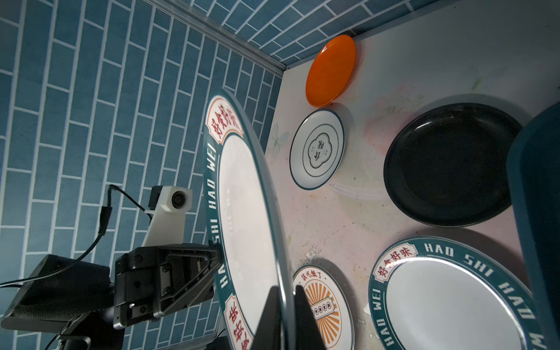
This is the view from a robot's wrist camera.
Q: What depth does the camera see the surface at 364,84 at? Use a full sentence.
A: The surface at 364,84 lies at roughly 39.6cm from the camera.
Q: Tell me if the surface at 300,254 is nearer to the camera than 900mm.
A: Yes.
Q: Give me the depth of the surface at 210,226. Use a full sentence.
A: The range from the camera to the surface at 210,226 is 20.2cm.
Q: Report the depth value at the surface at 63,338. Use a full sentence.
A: The surface at 63,338 is at a depth of 20.9cm.
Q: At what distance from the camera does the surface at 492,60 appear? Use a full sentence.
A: The camera sees the surface at 492,60 at a depth of 24.7cm.
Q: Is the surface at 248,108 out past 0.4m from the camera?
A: Yes.
